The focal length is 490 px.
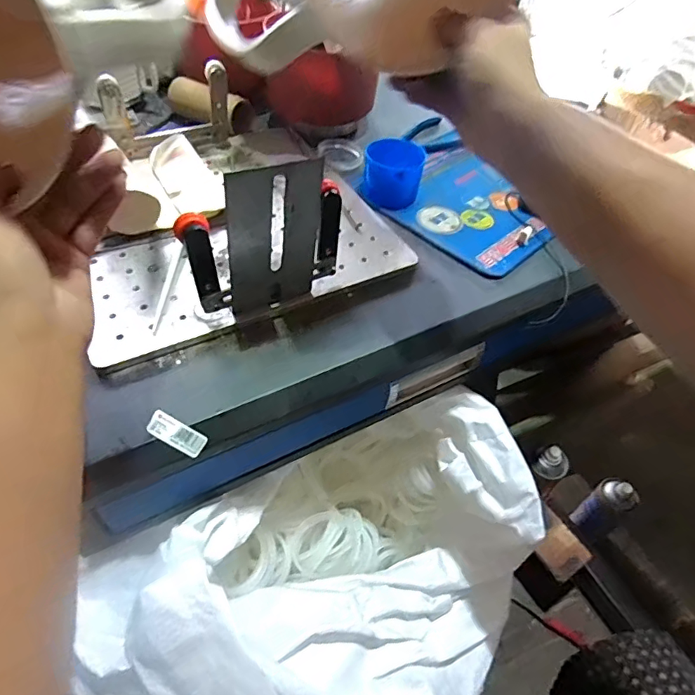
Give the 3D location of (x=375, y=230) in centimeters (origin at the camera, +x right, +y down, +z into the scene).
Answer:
(2.8, -11.8, 49.3)

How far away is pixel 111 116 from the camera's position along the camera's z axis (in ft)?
1.64

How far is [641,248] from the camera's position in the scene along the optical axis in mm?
258

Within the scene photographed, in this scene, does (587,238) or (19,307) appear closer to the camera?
(19,307)

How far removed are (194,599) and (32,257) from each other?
0.22m

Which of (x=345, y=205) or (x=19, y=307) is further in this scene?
(x=345, y=205)

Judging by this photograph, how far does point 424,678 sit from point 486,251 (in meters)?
0.37

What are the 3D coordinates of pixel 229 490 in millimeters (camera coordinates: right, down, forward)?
(-100, 120, 414)

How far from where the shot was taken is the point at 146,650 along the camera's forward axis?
0.30 m

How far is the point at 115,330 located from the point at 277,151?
1.003 feet

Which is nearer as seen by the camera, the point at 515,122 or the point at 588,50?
the point at 515,122

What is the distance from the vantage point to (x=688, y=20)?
138.8 centimetres

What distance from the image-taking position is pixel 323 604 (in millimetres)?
374

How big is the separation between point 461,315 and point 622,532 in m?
0.73

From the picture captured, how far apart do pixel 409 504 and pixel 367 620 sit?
0.17m

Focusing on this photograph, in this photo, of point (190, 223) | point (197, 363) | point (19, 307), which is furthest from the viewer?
point (197, 363)

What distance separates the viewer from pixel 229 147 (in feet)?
1.90

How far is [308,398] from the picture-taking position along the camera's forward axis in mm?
377

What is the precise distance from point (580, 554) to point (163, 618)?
0.72m

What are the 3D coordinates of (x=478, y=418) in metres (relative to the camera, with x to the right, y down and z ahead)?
(0.130, 0.070, 0.492)

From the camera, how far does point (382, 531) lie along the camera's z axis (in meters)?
0.55

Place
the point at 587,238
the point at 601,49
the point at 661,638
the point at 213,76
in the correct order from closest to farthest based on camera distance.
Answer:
the point at 587,238 < the point at 661,638 < the point at 213,76 < the point at 601,49

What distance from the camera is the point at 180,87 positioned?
599 mm
